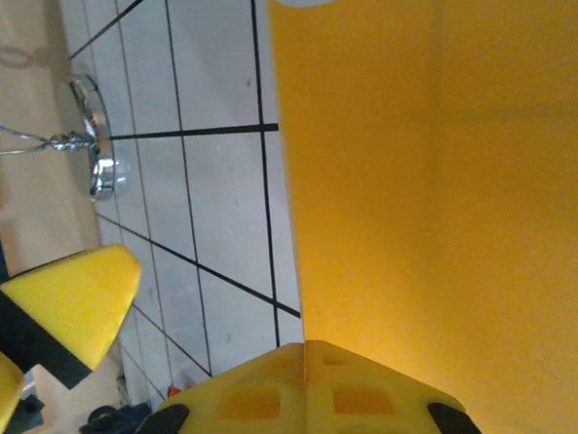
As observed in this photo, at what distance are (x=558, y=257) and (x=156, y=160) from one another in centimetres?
30.0

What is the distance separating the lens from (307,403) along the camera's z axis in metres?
0.063

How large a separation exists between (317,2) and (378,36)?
4.1 cm

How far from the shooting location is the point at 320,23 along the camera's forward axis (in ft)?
0.511

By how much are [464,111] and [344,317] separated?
0.328 ft

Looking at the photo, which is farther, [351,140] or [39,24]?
[39,24]

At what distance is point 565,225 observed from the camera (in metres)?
0.099

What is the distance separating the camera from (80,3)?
0.414 metres

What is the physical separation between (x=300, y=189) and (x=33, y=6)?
546 millimetres

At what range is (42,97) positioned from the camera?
535mm

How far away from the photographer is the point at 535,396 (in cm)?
11.4

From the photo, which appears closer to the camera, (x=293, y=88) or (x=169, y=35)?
(x=293, y=88)

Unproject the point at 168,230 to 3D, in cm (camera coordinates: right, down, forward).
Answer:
(-10.6, 1.2, 33.8)

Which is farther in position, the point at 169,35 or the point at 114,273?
the point at 169,35

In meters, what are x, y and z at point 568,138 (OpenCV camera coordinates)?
(0.071, -0.020, 0.095)

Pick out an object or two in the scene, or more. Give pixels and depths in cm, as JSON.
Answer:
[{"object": "paper", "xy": [423, 177], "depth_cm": 13.0}]

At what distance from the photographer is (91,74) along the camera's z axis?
43.3cm

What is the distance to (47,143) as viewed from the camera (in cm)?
44.9
